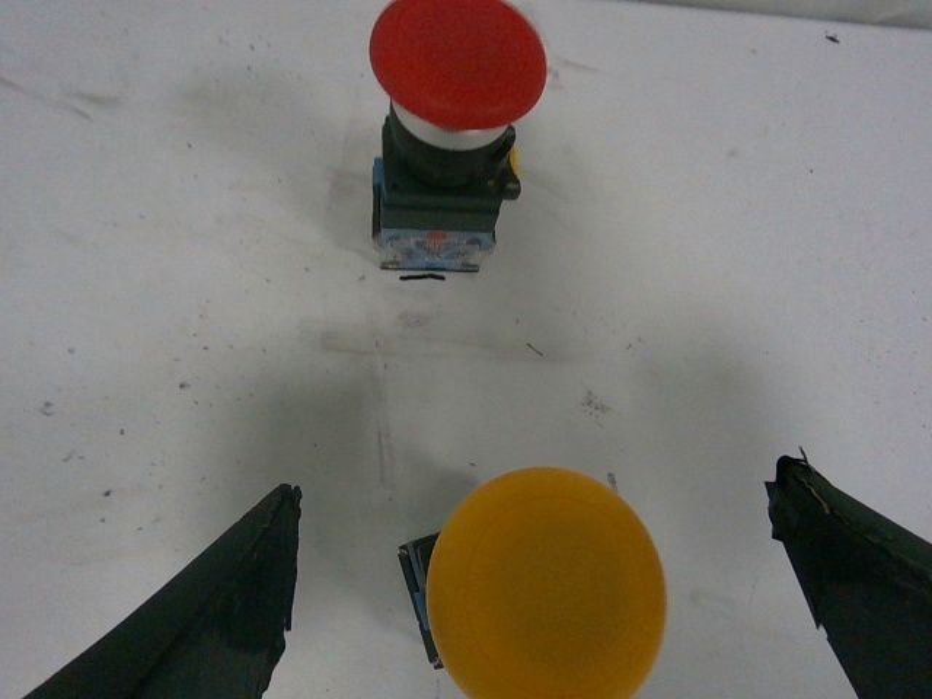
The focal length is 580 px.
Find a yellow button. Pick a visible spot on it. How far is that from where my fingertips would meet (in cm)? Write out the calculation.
Where the fingertips would meet: at (512, 486), depth ≈ 10.0 cm
Yellow button: at (549, 584), depth ≈ 8.6 cm
Forward = object depth − fingertip depth = 8.6 − 10.0 = -1.4 cm
Right of the fingertips ≈ 0.4 cm
Down from the fingertips ≈ 1.1 cm
Distance = √(forward² + right² + down²) = √((-1.4)² + 0.4² + 1.1²) = 1.8 cm
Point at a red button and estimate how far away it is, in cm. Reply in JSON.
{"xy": [455, 61], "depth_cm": 12.1}
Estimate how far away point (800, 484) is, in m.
0.09
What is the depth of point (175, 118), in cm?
18.8
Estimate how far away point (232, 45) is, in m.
0.20
